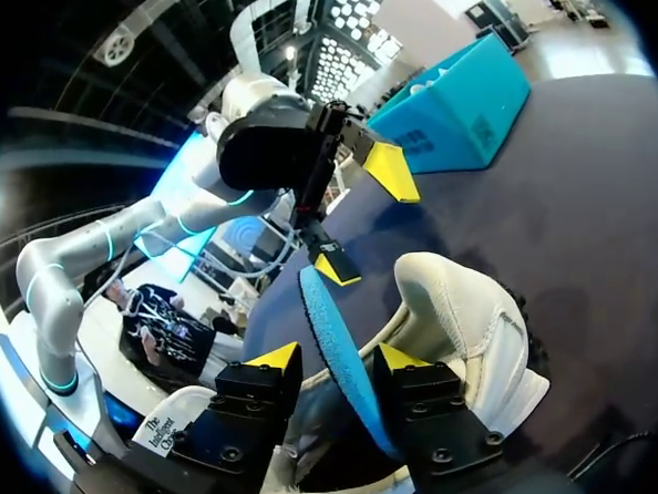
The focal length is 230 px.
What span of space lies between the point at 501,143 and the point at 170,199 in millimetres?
1914

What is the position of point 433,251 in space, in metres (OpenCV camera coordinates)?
(0.126, 0.005, 0.263)

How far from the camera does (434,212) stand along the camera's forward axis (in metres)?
0.312

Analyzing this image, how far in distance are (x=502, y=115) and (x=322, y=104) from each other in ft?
1.016

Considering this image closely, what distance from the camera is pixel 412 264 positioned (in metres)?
0.087

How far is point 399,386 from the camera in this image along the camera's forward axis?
6.9cm

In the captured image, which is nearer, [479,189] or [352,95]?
[479,189]

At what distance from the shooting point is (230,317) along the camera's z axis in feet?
12.292

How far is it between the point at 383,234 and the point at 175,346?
1436mm

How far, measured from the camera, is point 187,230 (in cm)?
44.8

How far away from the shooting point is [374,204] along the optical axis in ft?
1.726

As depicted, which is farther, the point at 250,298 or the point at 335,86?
the point at 335,86

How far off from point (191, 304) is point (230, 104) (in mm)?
3955

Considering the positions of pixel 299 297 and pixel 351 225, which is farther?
pixel 351 225

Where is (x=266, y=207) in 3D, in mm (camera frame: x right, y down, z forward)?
(-113, -71, 407)

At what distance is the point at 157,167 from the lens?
454.3 cm

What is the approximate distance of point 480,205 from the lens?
23.8cm

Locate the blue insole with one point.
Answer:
(340,352)
